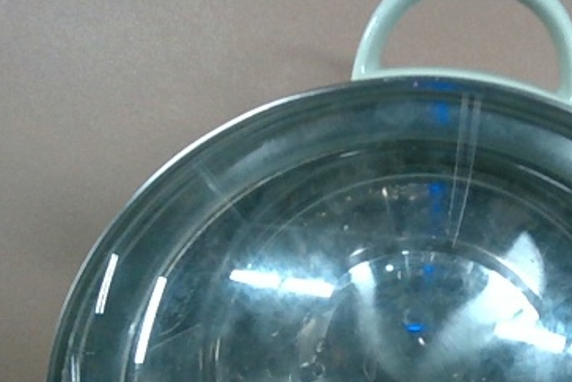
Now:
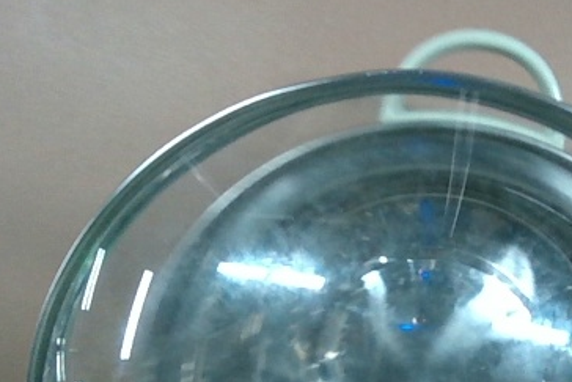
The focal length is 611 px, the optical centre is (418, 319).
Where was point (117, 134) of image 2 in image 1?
[61, 107]
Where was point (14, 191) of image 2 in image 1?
out of view
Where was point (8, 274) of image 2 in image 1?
out of view
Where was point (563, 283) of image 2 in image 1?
out of view
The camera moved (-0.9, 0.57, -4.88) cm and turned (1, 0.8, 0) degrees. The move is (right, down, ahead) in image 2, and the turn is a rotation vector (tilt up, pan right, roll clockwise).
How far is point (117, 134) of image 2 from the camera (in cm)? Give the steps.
Match in image 1: (61, 107)
Lens distortion: small
With the camera's turn undone = (61, 107) rotated by (-1, -0.8, 0) degrees = (52, 117)
Parallax in x = 52 - 117 = -65 px
Pixels from centre = 52 - 418 = -366 px
Depth = (focal length * move right - pixels from centre * move ahead) / parallax = (611 * (-0.9) - (-366) * (-4.88)) / (-65) = (-549.9 - 1786.08) / (-65) = -2335.98 / (-65) = 35.9 cm
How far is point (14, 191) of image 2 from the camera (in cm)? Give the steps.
Match in image 1: out of view, so can't triangulate
Estimated depth ≈ 36.5 cm
